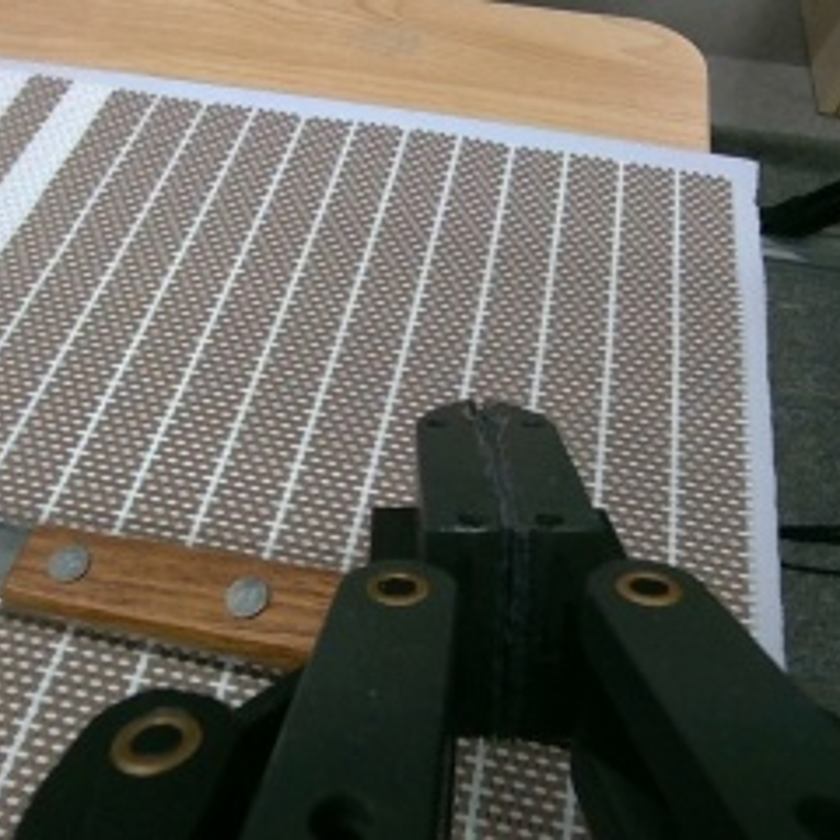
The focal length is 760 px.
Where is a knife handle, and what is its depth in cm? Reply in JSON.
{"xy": [152, 586], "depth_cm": 11.0}
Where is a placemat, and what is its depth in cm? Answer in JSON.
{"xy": [99, 302], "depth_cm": 15.1}
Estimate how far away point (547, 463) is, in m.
0.088
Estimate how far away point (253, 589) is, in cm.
10.9
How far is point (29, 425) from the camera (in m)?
0.134
